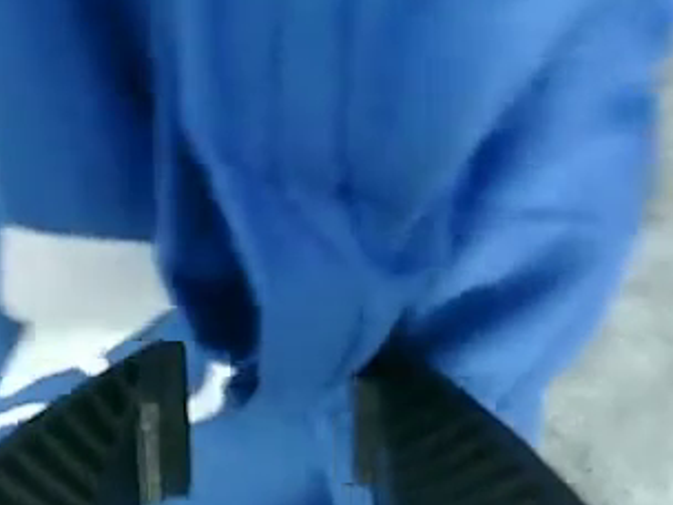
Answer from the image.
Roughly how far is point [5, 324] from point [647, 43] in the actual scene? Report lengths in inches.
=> ~3.2 inches
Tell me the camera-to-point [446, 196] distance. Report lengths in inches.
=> ~4.6 inches
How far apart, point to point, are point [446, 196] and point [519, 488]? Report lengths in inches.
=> ~1.3 inches
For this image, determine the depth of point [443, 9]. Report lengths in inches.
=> ~4.2 inches
